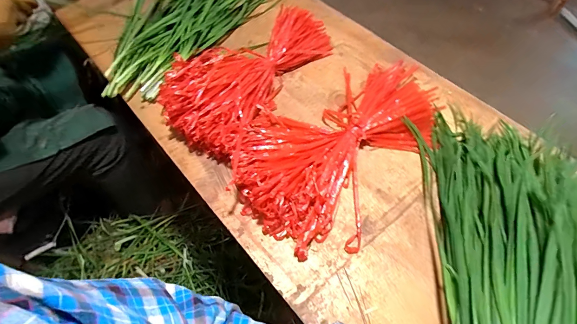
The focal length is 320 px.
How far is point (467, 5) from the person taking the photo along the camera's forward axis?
175.3cm

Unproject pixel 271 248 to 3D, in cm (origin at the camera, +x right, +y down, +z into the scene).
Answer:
(-2.3, 11.5, 42.4)

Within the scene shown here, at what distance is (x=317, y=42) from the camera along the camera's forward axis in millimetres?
593

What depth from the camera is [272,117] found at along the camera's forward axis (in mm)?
513

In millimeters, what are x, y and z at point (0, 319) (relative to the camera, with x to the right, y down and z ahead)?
(-140, 77, 155)

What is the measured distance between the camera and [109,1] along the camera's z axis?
0.686 meters

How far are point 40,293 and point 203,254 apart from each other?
757 millimetres

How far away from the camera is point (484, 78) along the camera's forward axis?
1367mm

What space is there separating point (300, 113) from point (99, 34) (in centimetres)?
45.5

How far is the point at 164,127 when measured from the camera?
52.7 cm

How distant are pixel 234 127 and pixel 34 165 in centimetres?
46.4

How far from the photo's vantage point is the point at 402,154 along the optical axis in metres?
0.493

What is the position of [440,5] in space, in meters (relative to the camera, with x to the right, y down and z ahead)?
(0.854, -0.880, 1.794)

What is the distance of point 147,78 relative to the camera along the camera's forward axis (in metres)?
0.551

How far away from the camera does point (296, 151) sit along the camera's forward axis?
458mm

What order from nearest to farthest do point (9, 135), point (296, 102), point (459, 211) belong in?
point (459, 211) < point (296, 102) < point (9, 135)

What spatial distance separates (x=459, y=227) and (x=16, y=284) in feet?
1.356

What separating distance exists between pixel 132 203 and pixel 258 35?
0.656 metres

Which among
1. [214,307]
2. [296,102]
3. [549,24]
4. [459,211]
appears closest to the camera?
[214,307]

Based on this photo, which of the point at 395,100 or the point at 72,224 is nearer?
the point at 395,100

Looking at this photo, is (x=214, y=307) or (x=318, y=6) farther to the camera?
(x=318, y=6)

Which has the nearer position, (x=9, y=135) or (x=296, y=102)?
(x=296, y=102)

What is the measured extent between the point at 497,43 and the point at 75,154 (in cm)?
205.0
